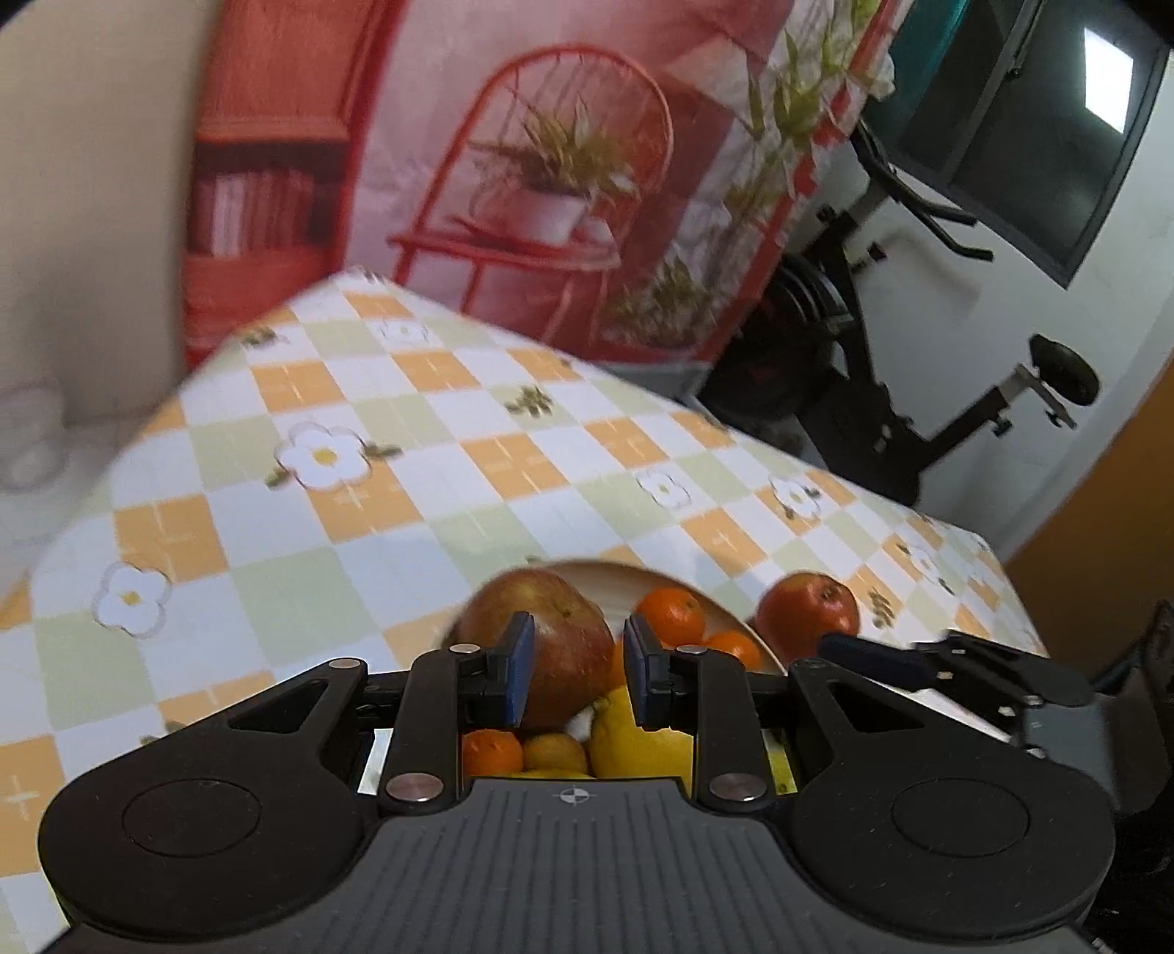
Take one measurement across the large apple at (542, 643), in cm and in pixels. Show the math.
True size ≈ 6.1 cm
Opposite edges: (495, 577), (587, 705)
Size in the image = √((587 − 495)² + (705 − 577)²) = 158 px
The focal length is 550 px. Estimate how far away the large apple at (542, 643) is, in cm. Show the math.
Depth = focal length × true size ÷ size in the image = 550 × 6.1 ÷ 158 = 21.2 cm
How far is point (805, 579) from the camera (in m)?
0.301
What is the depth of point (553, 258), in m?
0.859
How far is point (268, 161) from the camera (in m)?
0.468
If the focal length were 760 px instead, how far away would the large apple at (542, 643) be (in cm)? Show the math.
Depth = focal length × true size ÷ size in the image = 760 × 6.1 ÷ 158 = 29.3 cm
